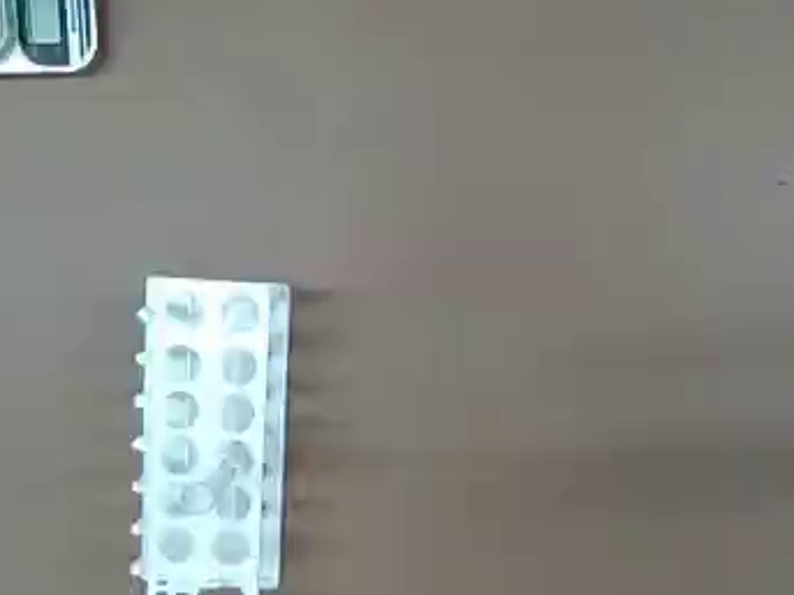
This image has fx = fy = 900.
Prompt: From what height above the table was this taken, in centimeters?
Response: 64.0cm.

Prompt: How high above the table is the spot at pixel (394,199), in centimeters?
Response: 0.0cm.

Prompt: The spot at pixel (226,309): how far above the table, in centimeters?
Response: 9.6cm.

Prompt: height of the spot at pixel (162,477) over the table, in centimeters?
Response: 9.7cm.

